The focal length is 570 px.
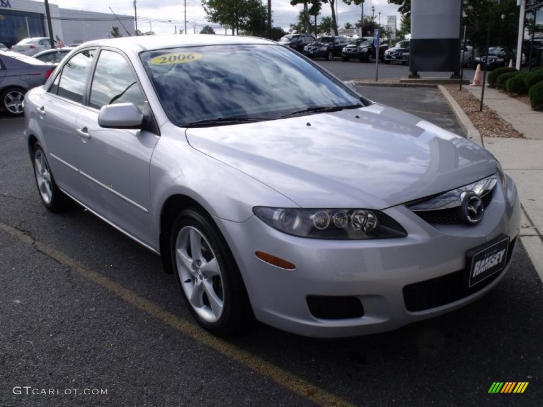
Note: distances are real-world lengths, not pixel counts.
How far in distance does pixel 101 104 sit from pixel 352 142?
2017 mm

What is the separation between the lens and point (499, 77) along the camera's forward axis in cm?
1602

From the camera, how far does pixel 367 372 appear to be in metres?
2.85

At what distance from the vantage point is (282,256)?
2.57 m

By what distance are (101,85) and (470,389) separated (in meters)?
3.25

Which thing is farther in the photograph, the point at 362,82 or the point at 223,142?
the point at 362,82

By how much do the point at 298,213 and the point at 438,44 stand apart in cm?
1907

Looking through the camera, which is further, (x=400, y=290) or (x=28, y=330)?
(x=28, y=330)

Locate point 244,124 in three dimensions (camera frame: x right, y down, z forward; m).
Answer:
(-0.16, -0.48, 3.46)

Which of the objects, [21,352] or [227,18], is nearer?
[21,352]

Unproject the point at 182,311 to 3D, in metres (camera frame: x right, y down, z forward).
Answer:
(-0.55, 0.68, 3.56)

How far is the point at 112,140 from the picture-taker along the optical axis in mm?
3840

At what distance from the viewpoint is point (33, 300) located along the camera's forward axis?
3.78 metres

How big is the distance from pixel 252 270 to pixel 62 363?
3.92 feet

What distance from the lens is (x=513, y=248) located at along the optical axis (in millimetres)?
3207

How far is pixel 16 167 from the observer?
7.71 m

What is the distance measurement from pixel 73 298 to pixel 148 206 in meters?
0.89

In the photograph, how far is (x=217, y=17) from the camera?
55.2m

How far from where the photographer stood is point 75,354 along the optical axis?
3.11 meters

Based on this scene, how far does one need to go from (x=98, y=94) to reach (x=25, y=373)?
2.16 m

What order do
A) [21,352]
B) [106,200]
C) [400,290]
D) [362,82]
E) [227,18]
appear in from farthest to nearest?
[227,18]
[362,82]
[106,200]
[21,352]
[400,290]

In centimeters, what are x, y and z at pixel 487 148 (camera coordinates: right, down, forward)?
(292, -74, 770)

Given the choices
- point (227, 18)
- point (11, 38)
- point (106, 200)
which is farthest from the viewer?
point (11, 38)
